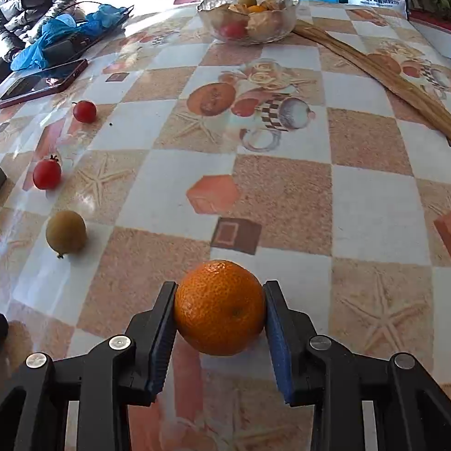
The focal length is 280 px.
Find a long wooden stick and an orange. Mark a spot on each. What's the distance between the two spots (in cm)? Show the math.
Long wooden stick: at (448, 131), depth ≈ 16.7 cm
Orange: at (220, 306), depth ≈ 9.2 cm
Offset in the image plane ≈ 20.9 cm
Depth offset = 16.7 - 9.2 = 7.5 cm
Distance = √(offset in the image plane² + depth offset²) = √(20.9² + 7.5²) = 22.2 cm
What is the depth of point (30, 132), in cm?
24.9
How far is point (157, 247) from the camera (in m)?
0.154
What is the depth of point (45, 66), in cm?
33.5
